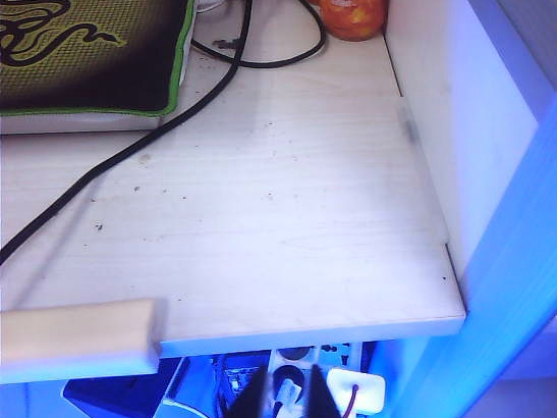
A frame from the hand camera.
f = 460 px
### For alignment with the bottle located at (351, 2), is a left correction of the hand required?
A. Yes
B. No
B

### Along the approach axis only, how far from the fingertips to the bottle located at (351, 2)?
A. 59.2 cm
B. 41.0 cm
B

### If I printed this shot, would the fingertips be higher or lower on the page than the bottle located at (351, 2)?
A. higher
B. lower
B

